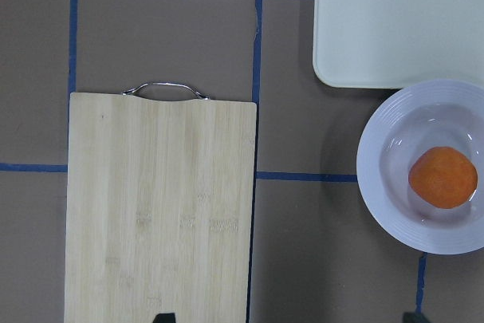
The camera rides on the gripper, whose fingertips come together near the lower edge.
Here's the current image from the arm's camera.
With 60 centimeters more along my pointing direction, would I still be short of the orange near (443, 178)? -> no
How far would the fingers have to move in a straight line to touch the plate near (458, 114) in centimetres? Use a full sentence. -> From the fingertips, the distance to the plate near (458, 114) comes to 43.4 centimeters.
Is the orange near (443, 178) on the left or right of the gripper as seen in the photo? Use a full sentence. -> Relative to my fingers, the orange near (443, 178) is on my right.
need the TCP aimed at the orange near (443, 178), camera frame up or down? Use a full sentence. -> To be aimed dead at the orange near (443, 178), I should move in my camera view up.
